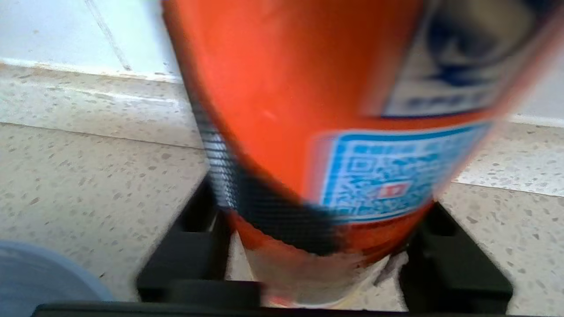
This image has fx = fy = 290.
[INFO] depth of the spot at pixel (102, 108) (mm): 170
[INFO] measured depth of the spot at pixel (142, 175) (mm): 174
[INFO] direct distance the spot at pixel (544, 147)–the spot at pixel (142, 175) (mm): 231
